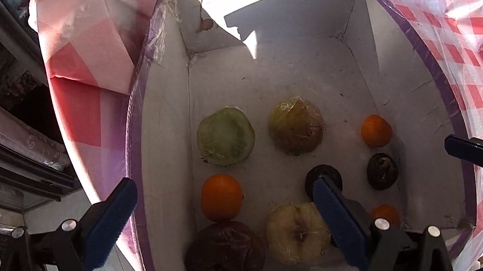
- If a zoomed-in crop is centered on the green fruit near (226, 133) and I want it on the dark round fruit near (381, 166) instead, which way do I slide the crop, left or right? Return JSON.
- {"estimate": "right"}
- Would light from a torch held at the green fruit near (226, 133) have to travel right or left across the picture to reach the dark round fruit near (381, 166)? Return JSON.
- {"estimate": "right"}
